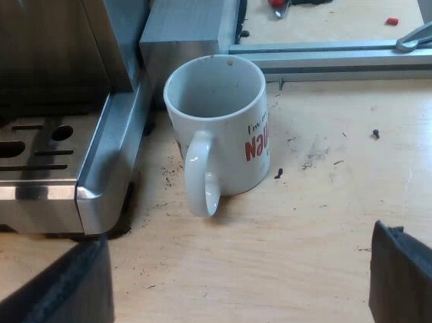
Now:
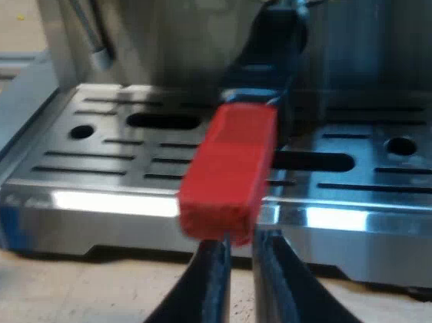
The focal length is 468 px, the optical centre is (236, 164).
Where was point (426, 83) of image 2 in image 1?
[98, 80]
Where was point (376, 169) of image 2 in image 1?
[35, 153]
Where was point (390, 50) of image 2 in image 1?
[62, 58]
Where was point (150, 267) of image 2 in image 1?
out of view
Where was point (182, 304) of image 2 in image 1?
on the gripper
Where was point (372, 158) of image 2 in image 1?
[37, 144]
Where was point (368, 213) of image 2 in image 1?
[15, 187]
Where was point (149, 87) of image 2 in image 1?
out of view
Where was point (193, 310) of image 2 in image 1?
on the gripper
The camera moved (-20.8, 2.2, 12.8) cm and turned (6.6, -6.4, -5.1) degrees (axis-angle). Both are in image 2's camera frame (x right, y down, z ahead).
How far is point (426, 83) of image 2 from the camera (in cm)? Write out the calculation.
Match in image 1: (98, 80)
Lens distortion: small
With the camera's turn undone = (98, 80) rotated by (-6.6, 6.4, 5.1) degrees = (160, 127)
Disparity in x = 160 − 426 = -266 px
Pixels from centre = 160 − 236 = -76 px
Depth = (focal length × move right − pixels from centre × move ahead) ÷ disparity = (468 × (-20.8) − (-76) × 12.8) ÷ (-266) = (-9734.4 − (-972.8)) ÷ (-266) = -8761.6 ÷ (-266) = 32.9 cm
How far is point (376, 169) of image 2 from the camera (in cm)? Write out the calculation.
Match in image 1: (35, 153)
Lens distortion: small
With the camera's turn undone = (35, 153) rotated by (-6.6, 6.4, 5.1) degrees = (93, 191)
Disparity in x = 93 − 376 = -283 px
Pixels from centre = 93 − 236 = -143 px
Depth = (focal length × move right − pixels from centre × move ahead) ÷ disparity = (468 × (-20.8) − (-143) × 12.8) ÷ (-283) = (-9734.4 − (-1830.4)) ÷ (-283) = -7904 ÷ (-283) = 27.9 cm
